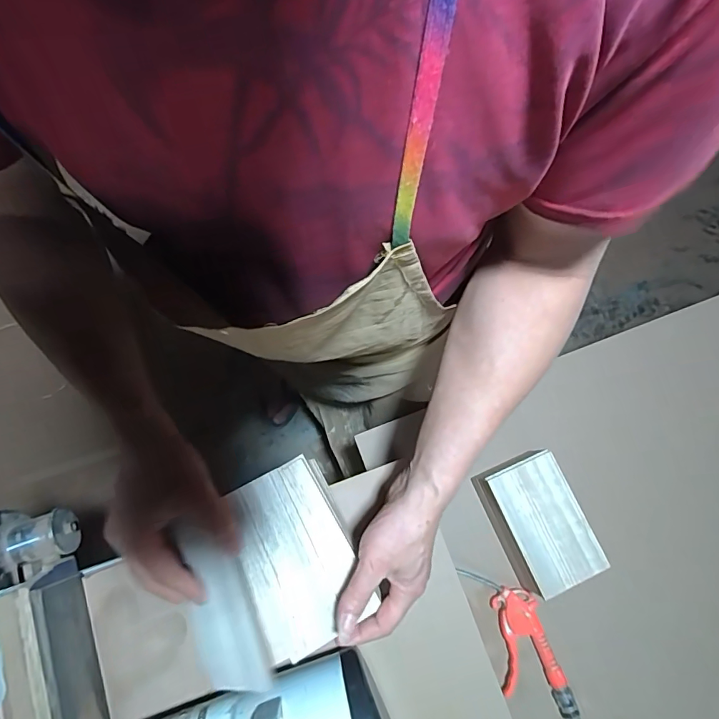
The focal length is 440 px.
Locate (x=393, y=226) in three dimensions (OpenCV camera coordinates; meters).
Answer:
(0.017, -0.068, 0.228)

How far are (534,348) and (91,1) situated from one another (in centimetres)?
33.0

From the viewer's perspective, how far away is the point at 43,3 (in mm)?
138

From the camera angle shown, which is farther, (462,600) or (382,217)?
(462,600)

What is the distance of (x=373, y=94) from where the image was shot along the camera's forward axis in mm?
162

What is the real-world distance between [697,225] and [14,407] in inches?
95.04

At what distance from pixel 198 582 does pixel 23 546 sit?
0.921 ft

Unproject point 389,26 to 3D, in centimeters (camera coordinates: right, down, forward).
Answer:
(0.9, -10.4, 14.1)

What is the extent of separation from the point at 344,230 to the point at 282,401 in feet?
3.83

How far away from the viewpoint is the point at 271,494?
1.431 feet

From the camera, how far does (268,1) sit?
0.424 feet

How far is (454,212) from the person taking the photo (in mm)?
227

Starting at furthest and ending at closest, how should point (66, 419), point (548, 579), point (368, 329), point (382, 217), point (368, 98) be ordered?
point (66, 419) > point (548, 579) > point (368, 329) > point (382, 217) > point (368, 98)

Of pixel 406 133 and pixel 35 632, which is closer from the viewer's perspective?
pixel 406 133

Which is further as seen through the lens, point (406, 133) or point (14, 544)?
point (14, 544)

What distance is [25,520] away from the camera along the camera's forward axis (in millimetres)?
555

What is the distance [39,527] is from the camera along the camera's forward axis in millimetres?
519

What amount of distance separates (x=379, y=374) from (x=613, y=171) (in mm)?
411

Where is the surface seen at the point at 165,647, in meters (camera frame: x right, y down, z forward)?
(-0.212, 0.315, 0.478)

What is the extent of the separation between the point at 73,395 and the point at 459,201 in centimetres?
156.3

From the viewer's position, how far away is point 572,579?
56.3cm

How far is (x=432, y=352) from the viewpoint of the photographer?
638 millimetres

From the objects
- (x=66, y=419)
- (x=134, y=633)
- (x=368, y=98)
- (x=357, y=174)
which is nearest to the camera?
(x=368, y=98)
